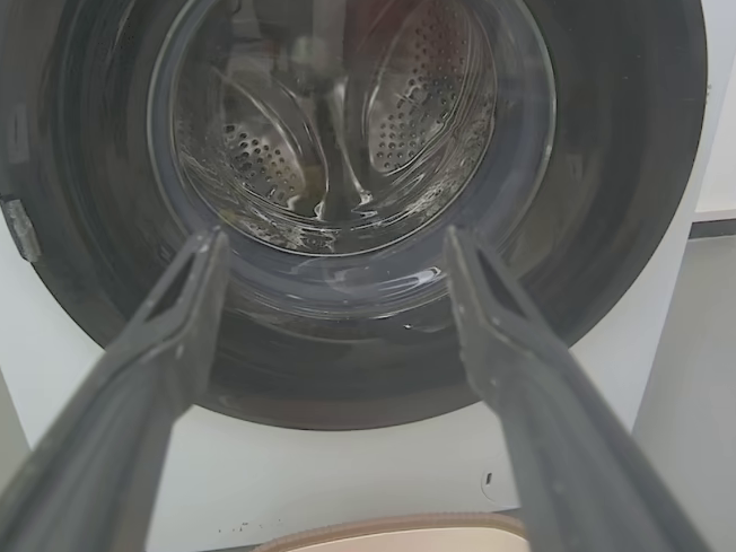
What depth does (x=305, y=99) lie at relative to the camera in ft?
1.42

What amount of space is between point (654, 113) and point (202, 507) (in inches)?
21.64

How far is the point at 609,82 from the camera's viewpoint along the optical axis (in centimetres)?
38.1

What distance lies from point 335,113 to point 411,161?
0.08 meters

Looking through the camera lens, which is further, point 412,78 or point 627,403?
point 627,403

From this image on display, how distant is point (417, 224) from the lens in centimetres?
50.8

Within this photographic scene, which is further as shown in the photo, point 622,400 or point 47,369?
point 622,400

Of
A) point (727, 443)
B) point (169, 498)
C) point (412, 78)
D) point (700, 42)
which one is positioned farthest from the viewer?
point (727, 443)

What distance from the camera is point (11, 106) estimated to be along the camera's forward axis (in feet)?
1.08

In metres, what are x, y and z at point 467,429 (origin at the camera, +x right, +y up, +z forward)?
(0.100, -0.154, 0.588)

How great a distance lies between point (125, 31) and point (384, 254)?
0.925 feet

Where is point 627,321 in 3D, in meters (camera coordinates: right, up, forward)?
(0.247, -0.042, 0.544)

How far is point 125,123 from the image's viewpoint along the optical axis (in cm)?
37.3

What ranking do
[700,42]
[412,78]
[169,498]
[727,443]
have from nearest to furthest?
[700,42] → [412,78] → [169,498] → [727,443]

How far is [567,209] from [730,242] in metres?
1.05

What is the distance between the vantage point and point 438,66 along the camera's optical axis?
42.8 cm

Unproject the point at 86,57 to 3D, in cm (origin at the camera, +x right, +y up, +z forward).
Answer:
(-18.0, 13.9, 33.0)

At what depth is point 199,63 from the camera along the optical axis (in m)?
0.39

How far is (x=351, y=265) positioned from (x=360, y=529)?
0.24m

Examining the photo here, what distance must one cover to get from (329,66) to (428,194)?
14.8cm

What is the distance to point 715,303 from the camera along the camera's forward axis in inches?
42.11

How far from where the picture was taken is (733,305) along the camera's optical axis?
1.06 m

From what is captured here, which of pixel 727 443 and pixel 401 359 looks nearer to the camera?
pixel 401 359
